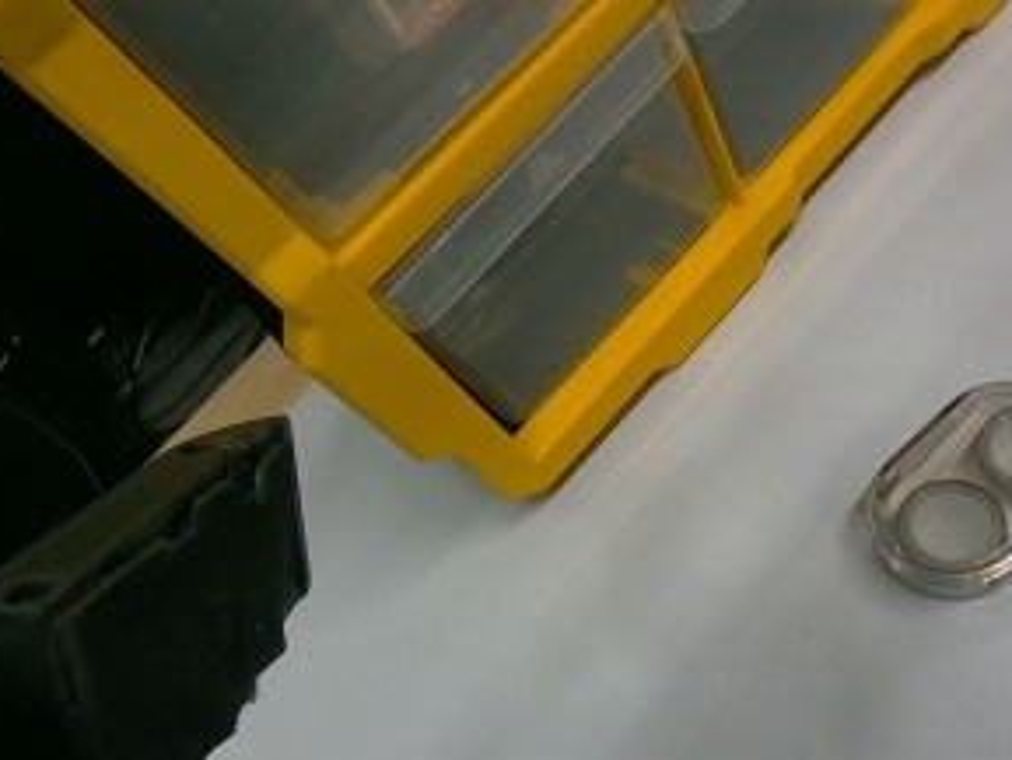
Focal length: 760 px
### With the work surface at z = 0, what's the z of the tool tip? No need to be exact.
The tips are 5 in up.

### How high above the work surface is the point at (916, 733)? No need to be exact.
Its height is 0 in.

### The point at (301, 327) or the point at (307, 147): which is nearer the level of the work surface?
It's the point at (301, 327).

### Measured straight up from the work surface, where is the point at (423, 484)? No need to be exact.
It's 0 in up.

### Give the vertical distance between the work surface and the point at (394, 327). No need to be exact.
Its height is 4 in.

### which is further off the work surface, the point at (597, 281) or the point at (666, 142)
The point at (666, 142) is higher.

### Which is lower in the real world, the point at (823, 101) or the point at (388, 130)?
It's the point at (823, 101).

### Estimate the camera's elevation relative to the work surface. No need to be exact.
The camera is at 9 in.

